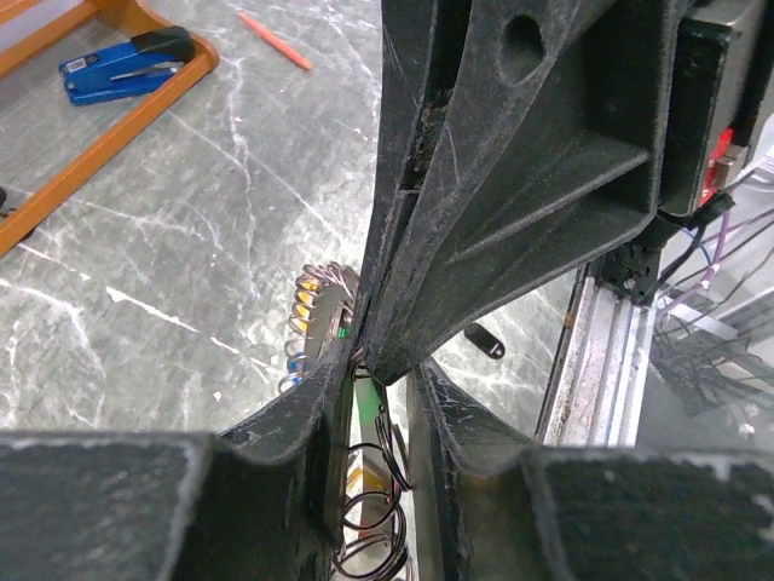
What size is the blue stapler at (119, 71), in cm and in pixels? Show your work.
Physical size ≈ 15.2 cm
Endpoints: (66, 91), (193, 45)
Size in pixels = √((193 − 66)² + (91 − 45)²) = 135 px
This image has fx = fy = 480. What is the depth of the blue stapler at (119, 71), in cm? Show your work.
Depth = focal length × physical size / size in pixels = 480 × 15.2 / 135 = 54.0 cm
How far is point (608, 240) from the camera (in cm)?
11.4
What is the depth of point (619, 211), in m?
0.115
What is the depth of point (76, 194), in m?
0.491
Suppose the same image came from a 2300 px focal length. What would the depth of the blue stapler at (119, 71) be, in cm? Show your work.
Depth = focal length × physical size / size in pixels = 2300 × 15.2 / 135 = 259.0 cm
